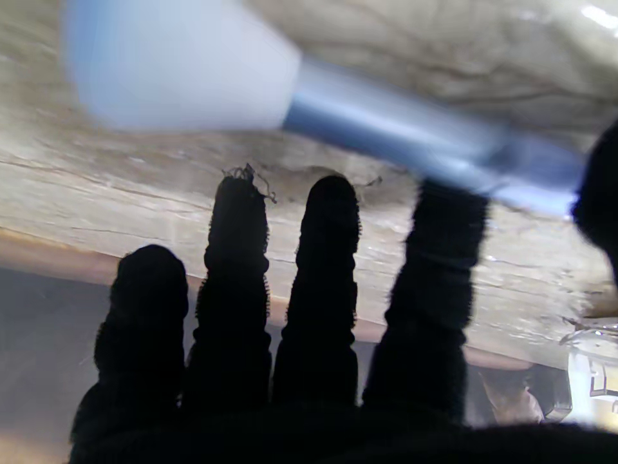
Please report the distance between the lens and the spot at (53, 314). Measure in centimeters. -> 32.4
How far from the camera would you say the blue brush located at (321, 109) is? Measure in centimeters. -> 7.5
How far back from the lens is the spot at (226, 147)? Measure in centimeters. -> 10.6
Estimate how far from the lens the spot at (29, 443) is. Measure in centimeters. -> 28.6
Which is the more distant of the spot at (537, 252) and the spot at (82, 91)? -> spot at (537, 252)
